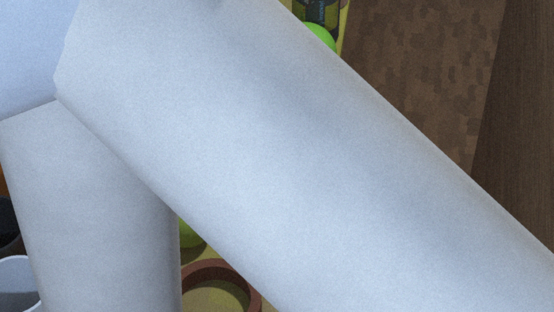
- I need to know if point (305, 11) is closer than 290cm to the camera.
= yes
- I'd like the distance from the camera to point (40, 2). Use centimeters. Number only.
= 32.4
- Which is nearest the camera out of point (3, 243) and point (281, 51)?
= point (281, 51)
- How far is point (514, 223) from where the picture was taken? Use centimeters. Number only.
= 34.0
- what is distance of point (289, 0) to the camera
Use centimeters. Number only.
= 135.1
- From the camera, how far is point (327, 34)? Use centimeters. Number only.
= 121.3
